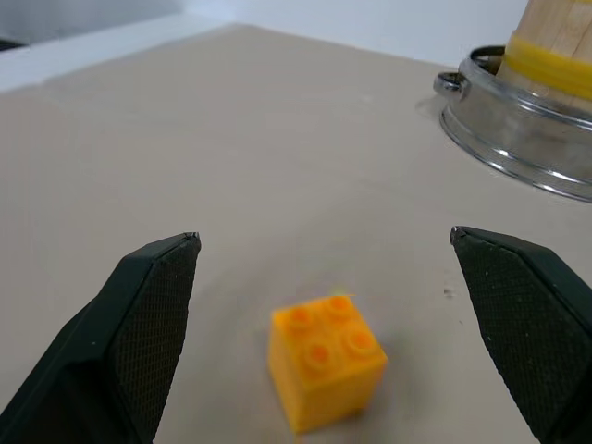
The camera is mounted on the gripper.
Give the depth of the spot at pixel (x=250, y=375) relative to the camera. [cm] Answer in JSON. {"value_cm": 14.3}
Of the two, the spot at pixel (x=496, y=83) and the spot at pixel (x=529, y=394), which one is farther back? Answer in JSON. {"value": "spot at pixel (x=496, y=83)"}
How far back from the lens is the spot at pixel (x=460, y=72)? [cm] Answer in JSON. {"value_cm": 34.4}
